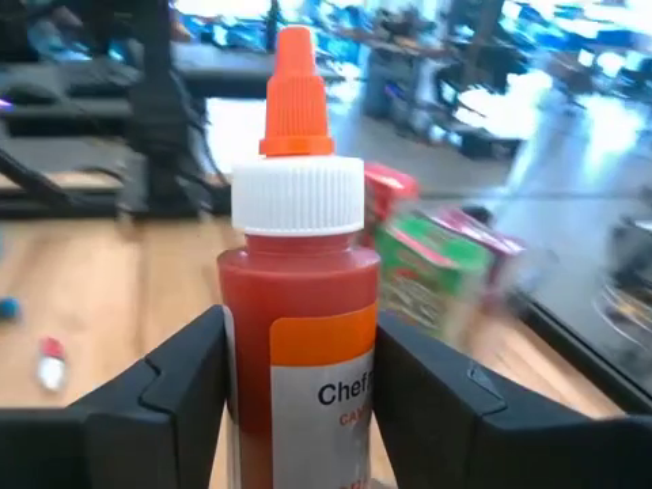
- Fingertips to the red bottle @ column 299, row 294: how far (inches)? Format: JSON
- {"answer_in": 1.1}
